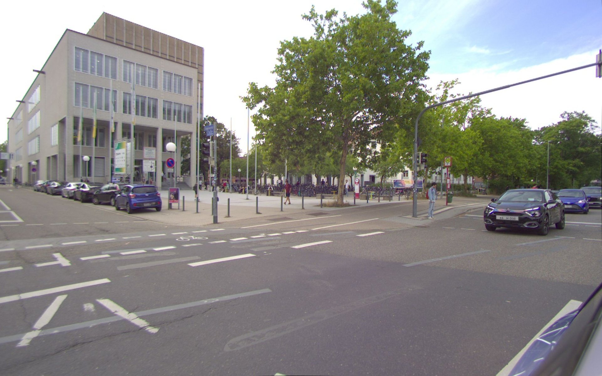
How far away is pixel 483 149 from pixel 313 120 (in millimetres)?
28213

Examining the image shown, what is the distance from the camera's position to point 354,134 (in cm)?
1980

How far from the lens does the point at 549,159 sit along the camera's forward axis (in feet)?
164

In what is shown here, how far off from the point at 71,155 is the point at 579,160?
8393cm

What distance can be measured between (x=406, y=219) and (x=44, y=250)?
13155 millimetres

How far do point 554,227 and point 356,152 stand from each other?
12438 millimetres

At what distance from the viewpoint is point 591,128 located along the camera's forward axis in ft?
196

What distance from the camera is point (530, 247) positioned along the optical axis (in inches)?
308

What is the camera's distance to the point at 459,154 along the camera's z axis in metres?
26.6

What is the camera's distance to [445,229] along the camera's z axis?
11.3 meters

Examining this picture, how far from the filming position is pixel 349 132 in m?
21.4

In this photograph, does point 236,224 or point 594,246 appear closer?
point 594,246

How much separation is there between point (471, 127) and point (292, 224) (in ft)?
107

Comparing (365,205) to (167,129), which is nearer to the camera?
(365,205)

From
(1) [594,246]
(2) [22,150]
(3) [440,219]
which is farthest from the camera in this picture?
(2) [22,150]

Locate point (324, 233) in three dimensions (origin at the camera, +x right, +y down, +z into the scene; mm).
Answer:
(898, 1563, 10194)

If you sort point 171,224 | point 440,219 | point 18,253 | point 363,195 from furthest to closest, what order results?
1. point 363,195
2. point 440,219
3. point 171,224
4. point 18,253

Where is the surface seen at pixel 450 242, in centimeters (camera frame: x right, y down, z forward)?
(425, 153, 860)

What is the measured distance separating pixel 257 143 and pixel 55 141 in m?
39.4

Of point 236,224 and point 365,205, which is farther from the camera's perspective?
point 365,205

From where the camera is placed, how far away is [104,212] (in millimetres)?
16823

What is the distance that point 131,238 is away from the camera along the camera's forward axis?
8.62m

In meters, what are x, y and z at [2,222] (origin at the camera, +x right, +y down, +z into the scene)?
(-11.05, 1.38, 11.70)
